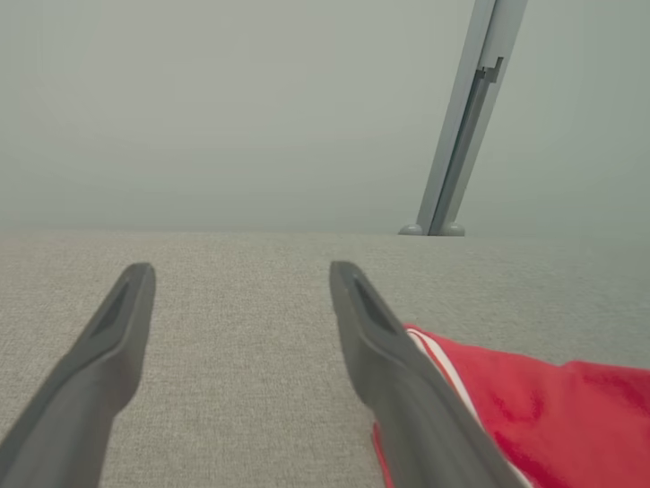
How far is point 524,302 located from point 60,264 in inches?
13.70

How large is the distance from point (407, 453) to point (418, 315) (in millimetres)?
242

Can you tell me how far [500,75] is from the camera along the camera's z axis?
0.67 m

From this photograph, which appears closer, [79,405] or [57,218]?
[79,405]

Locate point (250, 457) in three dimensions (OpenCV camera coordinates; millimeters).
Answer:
(-33, 96, 192)

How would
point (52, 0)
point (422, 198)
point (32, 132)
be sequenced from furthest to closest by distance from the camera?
point (422, 198), point (32, 132), point (52, 0)

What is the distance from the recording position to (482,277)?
36.9 cm

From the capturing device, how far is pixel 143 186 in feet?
2.02

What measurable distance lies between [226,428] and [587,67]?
2.385 ft

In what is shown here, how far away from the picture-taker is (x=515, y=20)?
0.63m

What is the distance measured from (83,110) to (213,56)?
0.19 metres

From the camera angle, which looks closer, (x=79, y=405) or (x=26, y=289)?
(x=79, y=405)

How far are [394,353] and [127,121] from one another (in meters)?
0.59

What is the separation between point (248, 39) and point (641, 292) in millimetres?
491

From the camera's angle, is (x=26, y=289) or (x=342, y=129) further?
(x=342, y=129)

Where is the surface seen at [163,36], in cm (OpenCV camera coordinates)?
(-20.3, -26.5, 52.9)

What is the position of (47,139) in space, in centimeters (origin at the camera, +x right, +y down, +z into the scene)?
(-37.9, -14.5, 54.9)

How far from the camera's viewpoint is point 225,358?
24.2cm

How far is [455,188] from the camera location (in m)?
0.75

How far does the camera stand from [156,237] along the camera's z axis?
0.38m

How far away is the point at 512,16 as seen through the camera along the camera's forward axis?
2.071 feet

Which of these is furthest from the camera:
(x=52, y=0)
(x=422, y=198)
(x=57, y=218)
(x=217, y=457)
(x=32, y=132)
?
(x=422, y=198)

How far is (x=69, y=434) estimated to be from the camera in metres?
0.06
